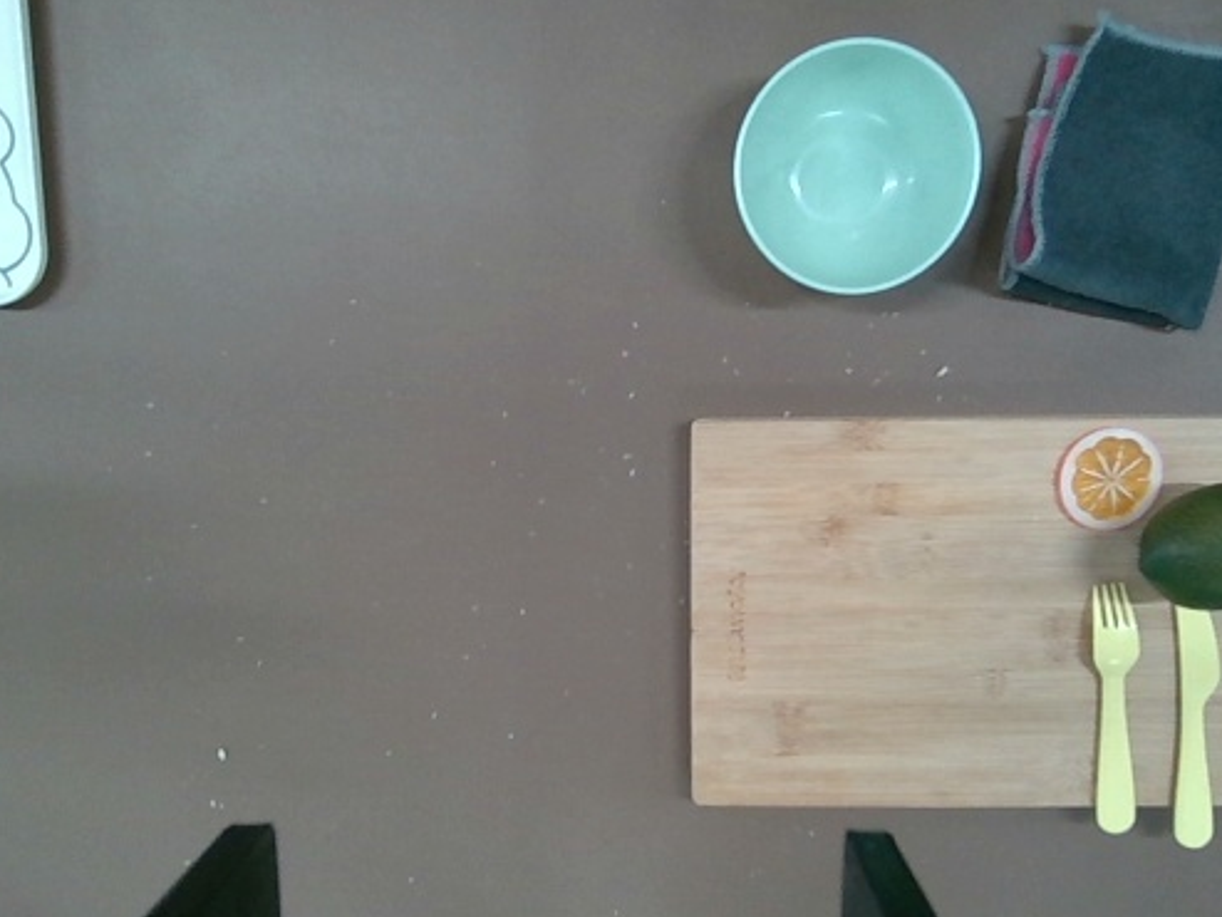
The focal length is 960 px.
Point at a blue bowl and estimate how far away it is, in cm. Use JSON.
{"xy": [856, 167], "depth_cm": 50.5}
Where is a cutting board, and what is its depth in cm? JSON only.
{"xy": [893, 573], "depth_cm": 55.1}
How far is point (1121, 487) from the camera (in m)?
0.530
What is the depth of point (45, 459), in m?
0.574
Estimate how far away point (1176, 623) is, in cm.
55.0
